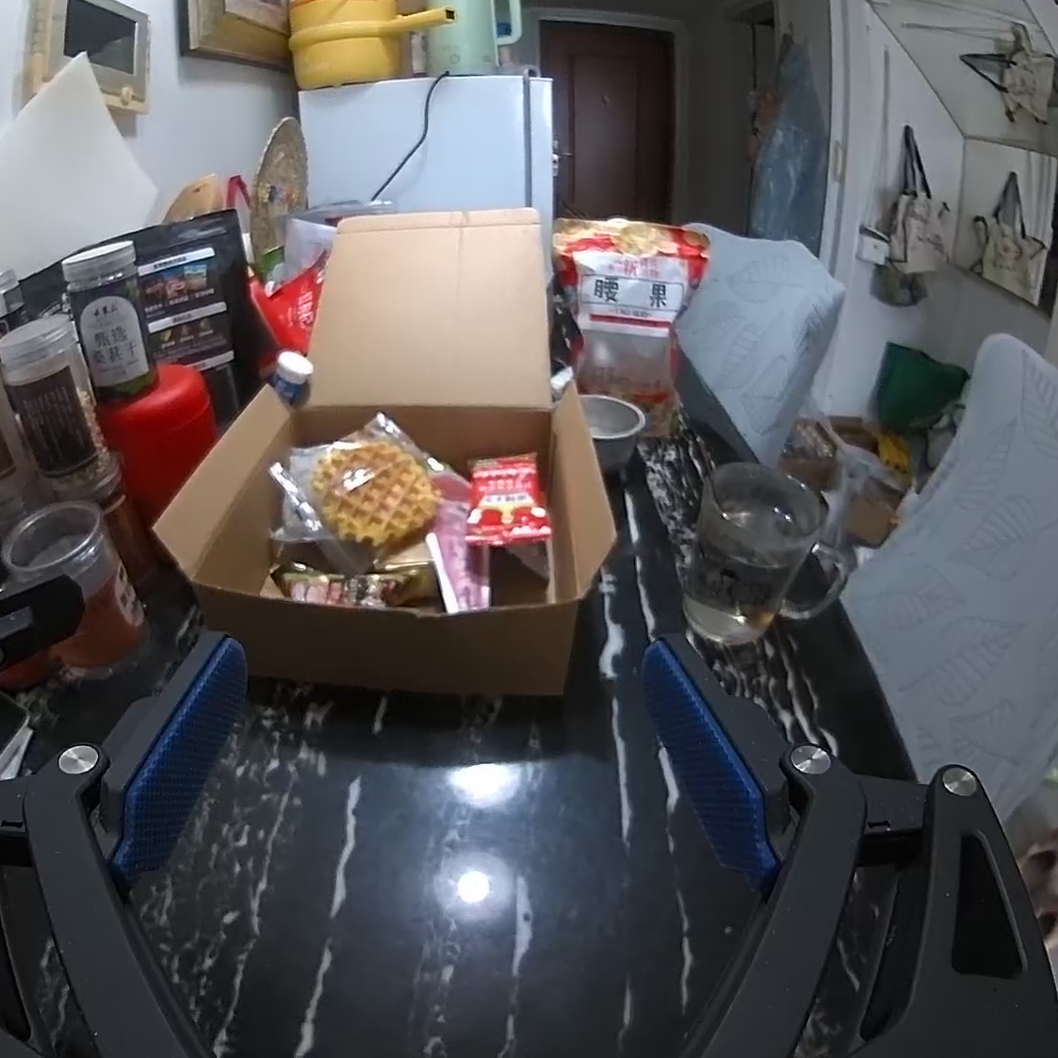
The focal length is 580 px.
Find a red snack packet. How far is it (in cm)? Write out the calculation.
Location: (506, 515)
Opposite edges: (471, 506), (543, 496)
Span in pixels = sqrt((543 - 471)^2 + (506 - 496)^2) = 73 px
Real span: about 5.5 cm
Distance = focal length * real span / span in pixels = 580 * 5.5 / 73 = 43.7 cm
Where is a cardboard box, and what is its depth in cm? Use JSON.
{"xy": [428, 333], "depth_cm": 53.9}
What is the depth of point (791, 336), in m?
0.63
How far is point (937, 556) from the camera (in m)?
0.52
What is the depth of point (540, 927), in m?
0.23
